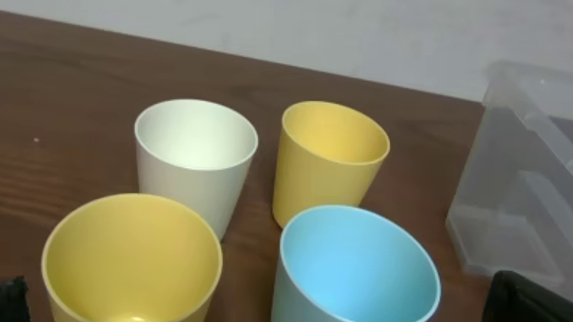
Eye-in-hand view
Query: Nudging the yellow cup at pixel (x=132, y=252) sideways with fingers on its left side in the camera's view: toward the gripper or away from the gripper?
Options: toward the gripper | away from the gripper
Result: toward the gripper
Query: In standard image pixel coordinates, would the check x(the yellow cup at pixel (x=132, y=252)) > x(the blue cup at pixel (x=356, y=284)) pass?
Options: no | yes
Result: no
